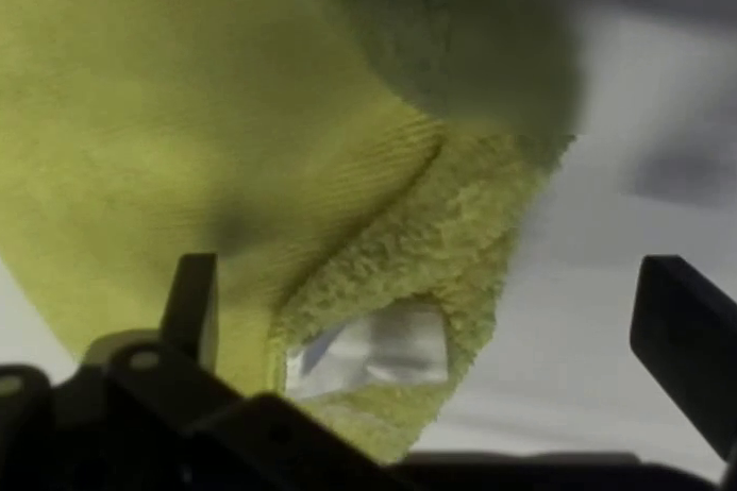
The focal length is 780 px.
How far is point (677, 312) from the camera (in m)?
0.143
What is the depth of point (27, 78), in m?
0.160
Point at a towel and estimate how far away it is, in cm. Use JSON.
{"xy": [45, 51], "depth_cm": 15.5}
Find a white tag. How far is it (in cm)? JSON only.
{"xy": [379, 349], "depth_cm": 17.3}
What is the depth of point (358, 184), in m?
0.160
